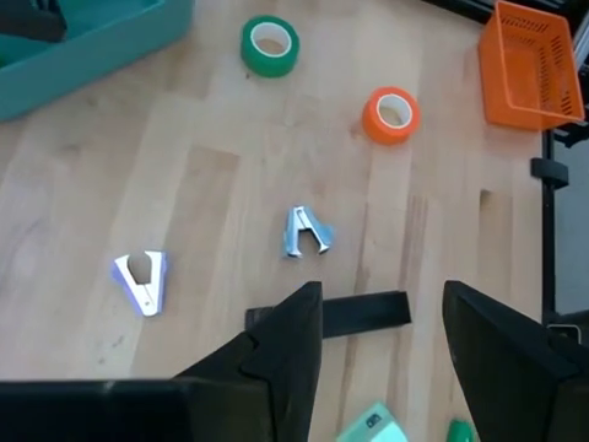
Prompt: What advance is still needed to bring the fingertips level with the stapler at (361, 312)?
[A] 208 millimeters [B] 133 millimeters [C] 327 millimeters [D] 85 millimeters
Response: [A]

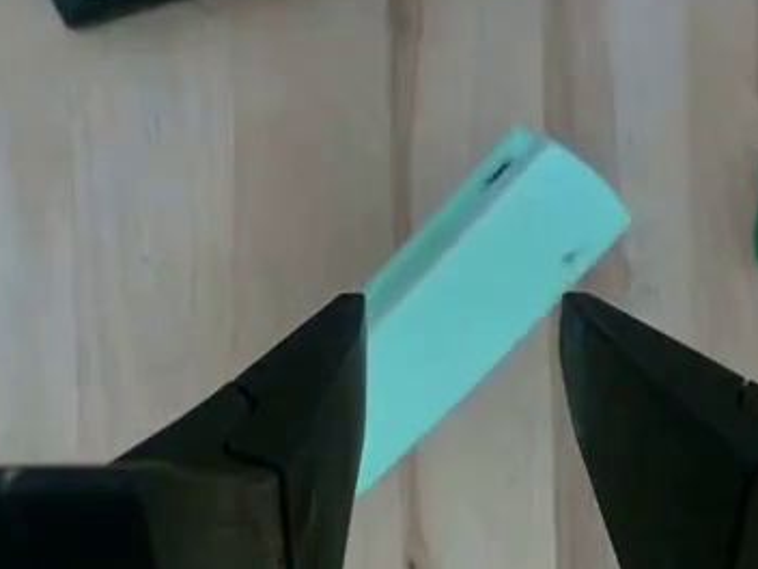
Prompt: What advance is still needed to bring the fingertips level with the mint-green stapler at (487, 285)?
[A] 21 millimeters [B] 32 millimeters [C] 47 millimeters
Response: [C]

